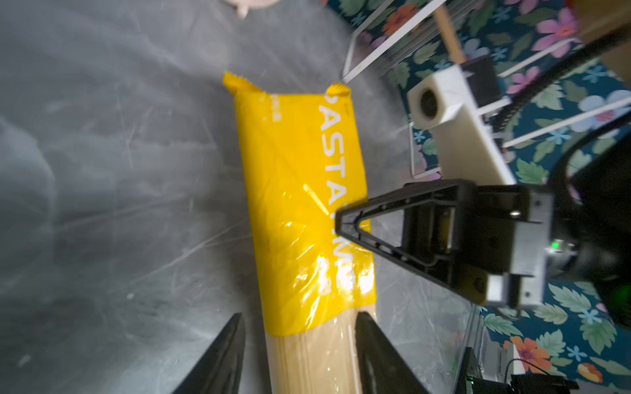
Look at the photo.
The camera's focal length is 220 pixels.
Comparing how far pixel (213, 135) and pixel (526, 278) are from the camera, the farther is pixel (213, 135).
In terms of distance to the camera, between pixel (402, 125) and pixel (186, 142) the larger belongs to pixel (402, 125).
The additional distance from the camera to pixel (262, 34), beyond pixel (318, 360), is fourteen centimetres.
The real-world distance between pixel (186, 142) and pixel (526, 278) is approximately twenty-three centimetres.
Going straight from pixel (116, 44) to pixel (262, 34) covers seventeen centimetres.
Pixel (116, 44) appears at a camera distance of fifteen centimetres.
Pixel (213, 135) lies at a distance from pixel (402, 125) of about fifty-five centimetres.
